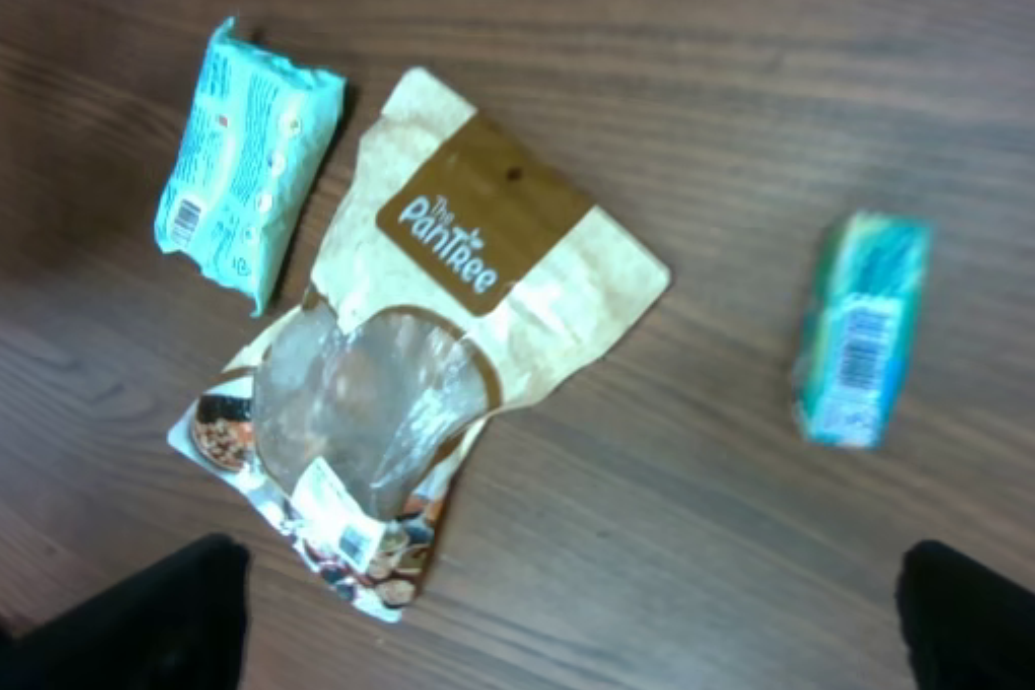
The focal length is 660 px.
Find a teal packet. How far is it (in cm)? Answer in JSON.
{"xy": [268, 102], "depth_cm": 29.6}
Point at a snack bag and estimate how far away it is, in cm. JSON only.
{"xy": [486, 281], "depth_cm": 26.4}
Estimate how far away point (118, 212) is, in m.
0.37
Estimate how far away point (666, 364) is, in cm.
28.1
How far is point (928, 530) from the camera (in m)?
0.25
